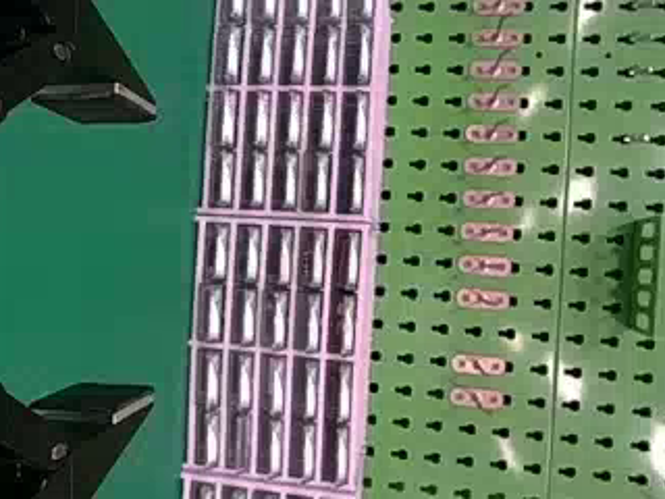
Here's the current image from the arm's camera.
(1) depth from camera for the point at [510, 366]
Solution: 67.6 centimetres
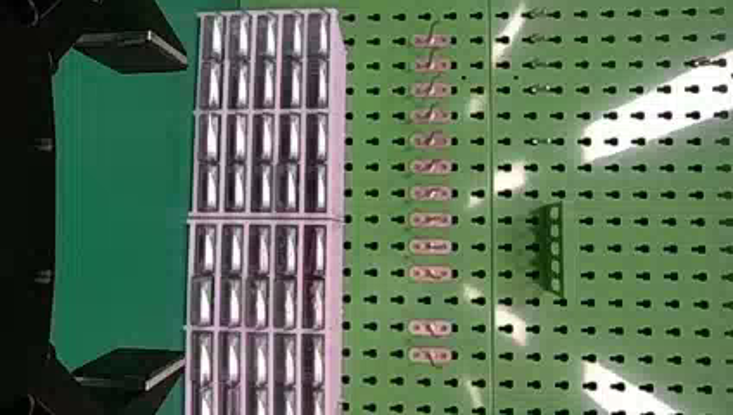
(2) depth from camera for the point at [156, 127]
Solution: 49.8 centimetres
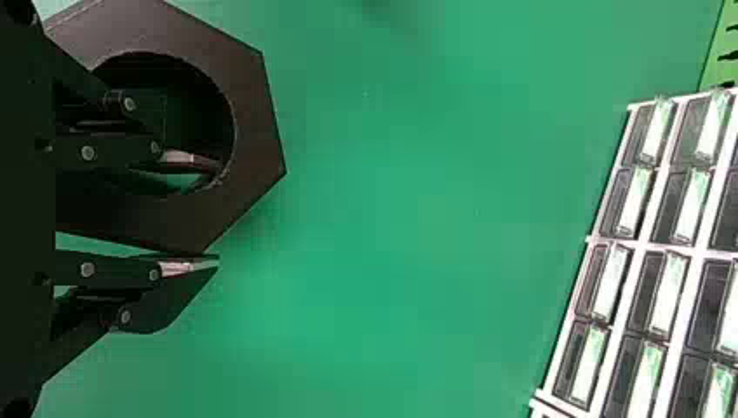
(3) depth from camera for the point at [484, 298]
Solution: 29.4 centimetres
